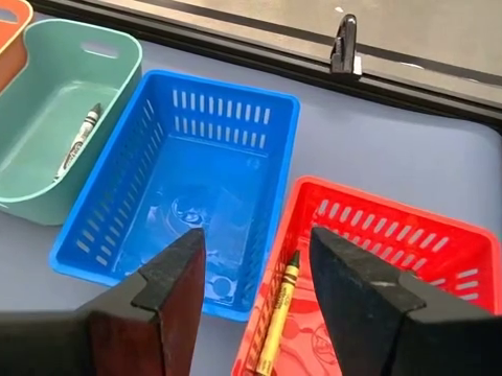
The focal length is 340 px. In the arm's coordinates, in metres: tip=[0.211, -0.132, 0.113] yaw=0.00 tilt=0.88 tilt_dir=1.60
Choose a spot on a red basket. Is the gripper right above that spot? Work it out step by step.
Red basket: at (439, 245)
Going straight down, the gripper lands at: (254, 293)
Offset right in the picture ≈ 0.111 m
Offset up in the picture ≈ 0.032 m
Picture right, in the arm's axes = (cos(yaw), sin(yaw)) = (cos(0.00), sin(0.00)) = (1.000, 0.000)
Picture up, in the arm's axes = (-sin(yaw), cos(yaw)) = (0.000, 1.000)
Move = offset right · picture right + offset up · picture up = 0.111 · (1.000, 0.000) + 0.032 · (0.000, 1.000) = (0.111, 0.032) m
New position = tip + move = (0.211, -0.132) + (0.111, 0.032) = (0.322, -0.100) m
Length of the move = √(0.111² + 0.032²) = 0.116 m
Lined up (within 0.02 m)? 0.116 ≥ 0.02, so no
